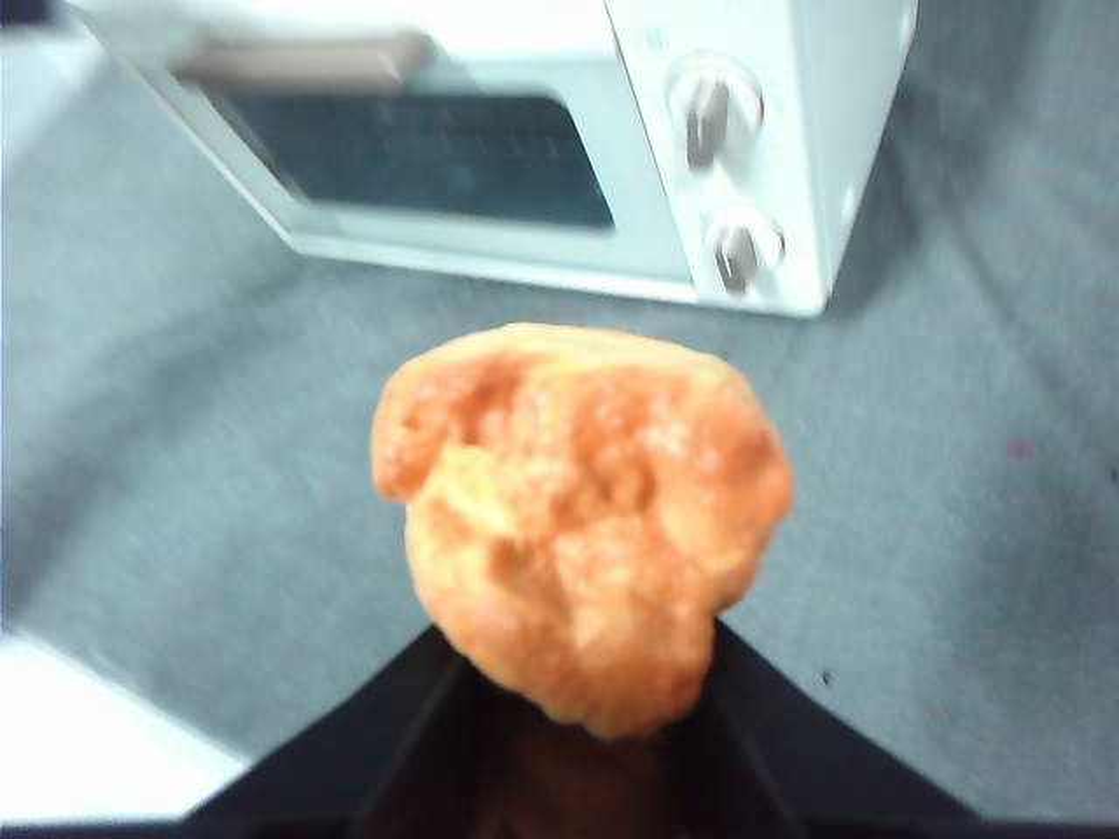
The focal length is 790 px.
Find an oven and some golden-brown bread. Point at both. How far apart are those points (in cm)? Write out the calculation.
Oven: at (525, 173), depth: about 38.6 cm
Golden-brown bread: at (586, 516), depth: about 8.4 cm
Gap in the image plane: about 13.2 cm
Depth gap = 38.6 - 8.4 = 30.2 cm
Total distance = sqrt(gap in the image plane^2 + depth gap^2) = sqrt(13.2^2 + 30.2^2) = 33.0 cm
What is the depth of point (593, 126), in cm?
33.1
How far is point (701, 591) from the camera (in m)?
0.08
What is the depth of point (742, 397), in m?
0.09
